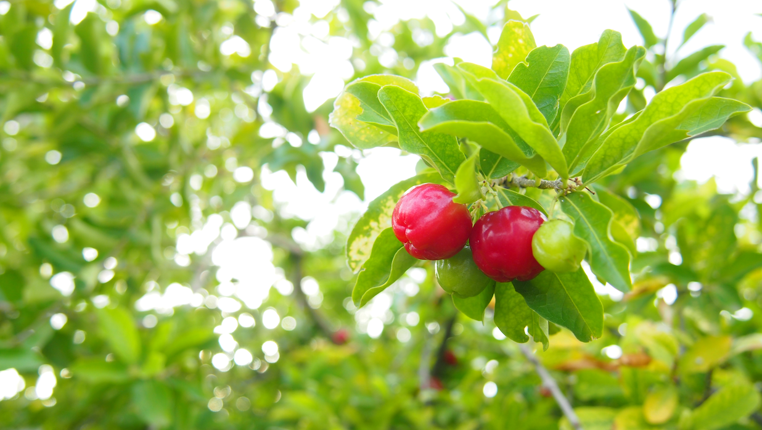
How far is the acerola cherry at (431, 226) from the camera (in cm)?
31.4
